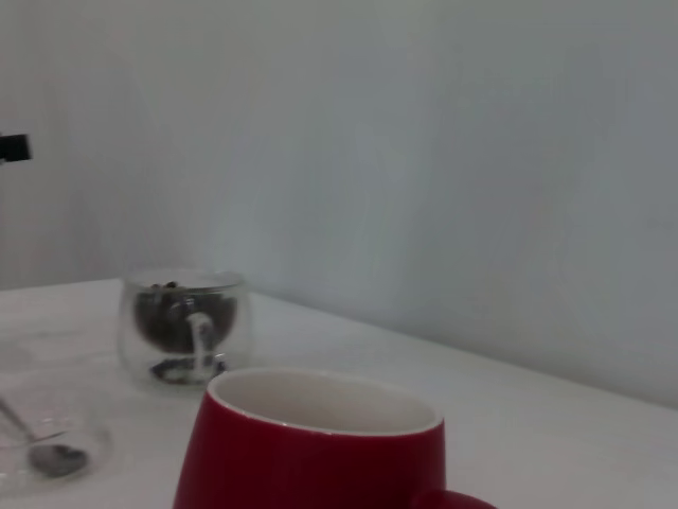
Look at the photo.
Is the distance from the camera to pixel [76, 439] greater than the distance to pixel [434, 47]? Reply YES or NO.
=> NO
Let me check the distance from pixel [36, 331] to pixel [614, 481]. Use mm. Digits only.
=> 529
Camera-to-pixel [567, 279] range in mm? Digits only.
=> 534
